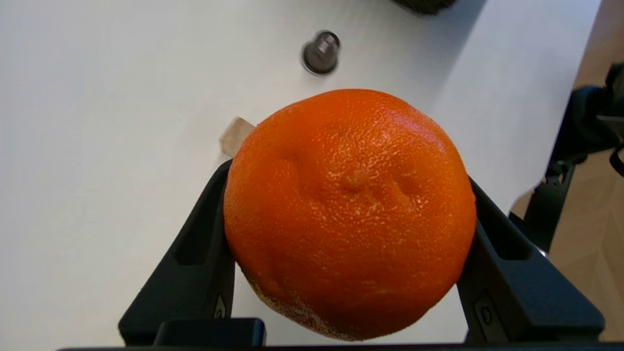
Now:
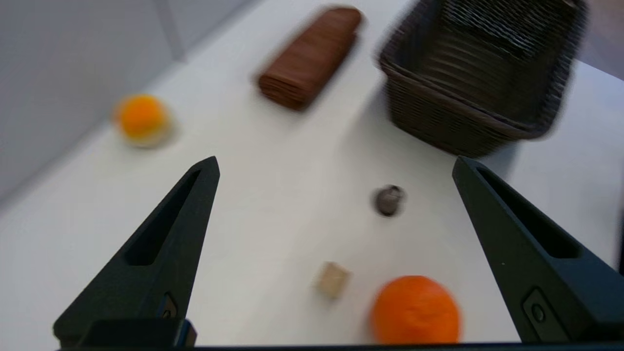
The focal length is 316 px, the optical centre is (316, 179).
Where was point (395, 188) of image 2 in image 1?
[329, 34]
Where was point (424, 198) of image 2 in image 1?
[367, 56]
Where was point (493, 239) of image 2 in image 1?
on the gripper
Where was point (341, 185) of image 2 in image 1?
[264, 32]
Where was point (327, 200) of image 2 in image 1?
[245, 49]
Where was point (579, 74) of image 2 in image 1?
out of view
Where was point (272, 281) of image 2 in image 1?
[168, 145]
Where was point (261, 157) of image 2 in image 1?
out of view
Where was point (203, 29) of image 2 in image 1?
out of view
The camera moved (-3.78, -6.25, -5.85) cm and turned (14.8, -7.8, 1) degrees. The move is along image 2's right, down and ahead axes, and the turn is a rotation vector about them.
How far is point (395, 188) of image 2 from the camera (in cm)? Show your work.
Same point in image 1: (329, 34)
Lens distortion: small
Corrected for the turn = (329, 34) rotated by (-14.8, 7.8, -1) degrees = (368, 122)
Parallax in y = 122 − 188 = -66 px
Pixels from centre = 122 − 179 = -57 px
Depth = (focal length × move down − pixels from centre × move ahead) / parallax = (316 × (-6.25) − (-57) × (-5.85)) / (-66) = (-1975 − 333.45) / (-66) = -2308.45 / (-66) = 35.0 cm
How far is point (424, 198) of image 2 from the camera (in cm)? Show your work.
Same point in image 1: (367, 56)
Lens distortion: small
Corrected for the turn = (367, 56) rotated by (-14.8, 7.8, -1) degrees = (406, 140)
Parallax in y = 140 − 198 = -58 px
Pixels from centre = 140 − 179 = -39 px
Depth = (focal length × move down − pixels from centre × move ahead) / parallax = (316 × (-6.25) − (-39) × (-5.85)) / (-58) = (-1975 − 228.15) / (-58) = -2203.15 / (-58) = 38.0 cm
